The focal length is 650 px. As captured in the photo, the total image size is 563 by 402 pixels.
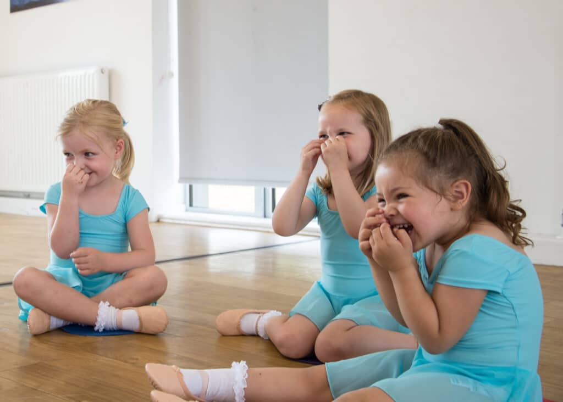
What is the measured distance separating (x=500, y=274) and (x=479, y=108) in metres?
2.05

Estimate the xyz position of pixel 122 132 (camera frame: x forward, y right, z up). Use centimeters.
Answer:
(176, -43, 18)

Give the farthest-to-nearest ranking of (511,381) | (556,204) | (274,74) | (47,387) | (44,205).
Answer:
(274,74), (556,204), (44,205), (47,387), (511,381)

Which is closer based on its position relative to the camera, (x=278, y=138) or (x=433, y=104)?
(x=433, y=104)

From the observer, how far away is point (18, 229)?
3.96m

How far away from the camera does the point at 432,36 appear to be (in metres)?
2.94

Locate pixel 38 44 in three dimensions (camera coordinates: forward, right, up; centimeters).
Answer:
(488, -182, 117)

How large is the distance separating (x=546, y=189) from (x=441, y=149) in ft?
6.39

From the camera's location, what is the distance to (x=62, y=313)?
157cm

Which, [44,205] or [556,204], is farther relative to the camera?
[556,204]

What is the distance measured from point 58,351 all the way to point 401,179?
35.4 inches

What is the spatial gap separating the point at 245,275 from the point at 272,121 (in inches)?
60.9

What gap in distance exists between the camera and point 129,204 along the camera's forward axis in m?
1.73

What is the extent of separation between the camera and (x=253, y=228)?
155 inches

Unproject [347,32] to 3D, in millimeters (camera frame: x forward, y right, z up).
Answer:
(3229, 328, 834)

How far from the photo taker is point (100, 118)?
1696mm

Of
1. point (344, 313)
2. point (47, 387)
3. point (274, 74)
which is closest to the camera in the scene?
point (47, 387)

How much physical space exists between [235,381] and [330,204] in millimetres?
623

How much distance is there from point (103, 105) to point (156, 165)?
2.57 metres

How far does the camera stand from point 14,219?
453 centimetres

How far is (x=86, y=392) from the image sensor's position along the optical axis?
1156mm

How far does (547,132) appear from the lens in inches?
104

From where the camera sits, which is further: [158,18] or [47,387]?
[158,18]
